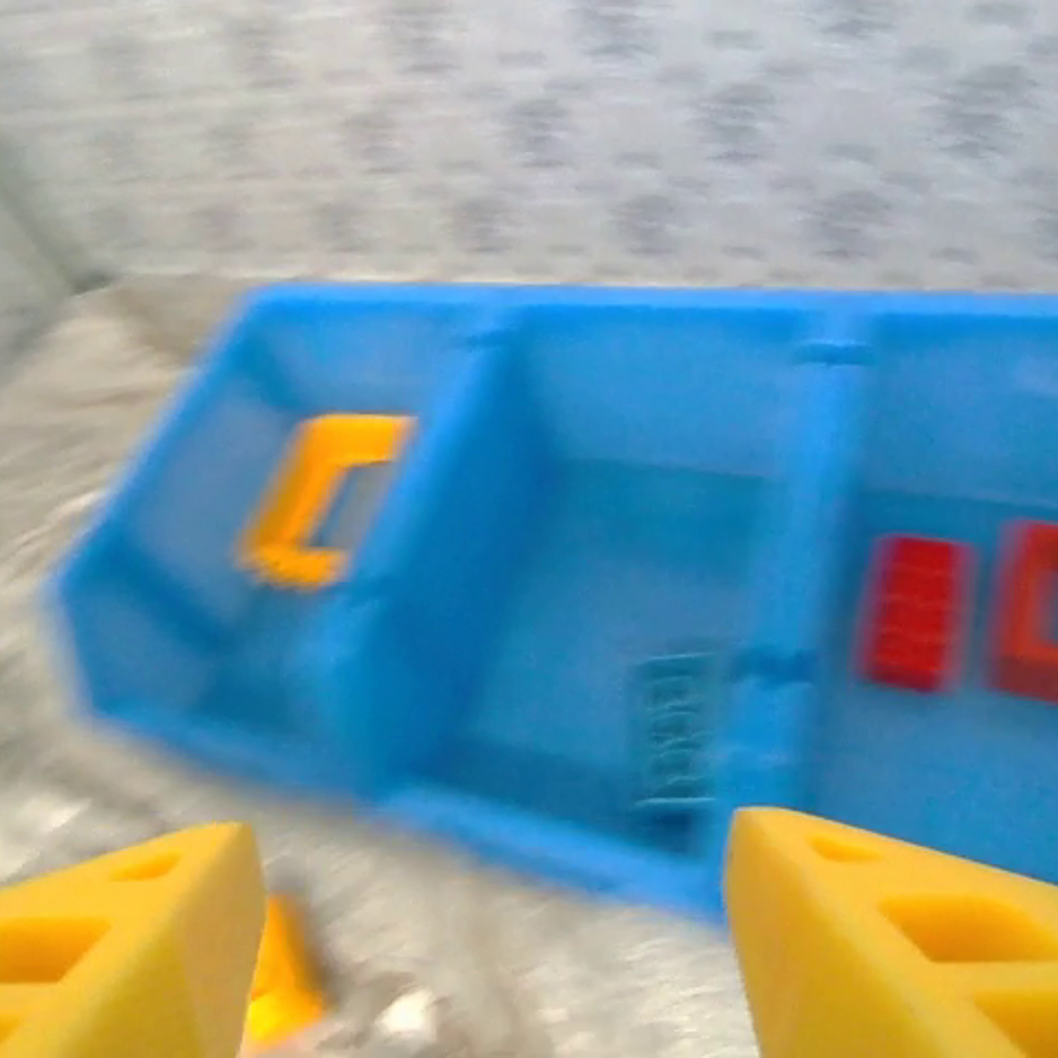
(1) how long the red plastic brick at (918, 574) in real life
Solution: approximately 0.07 meters
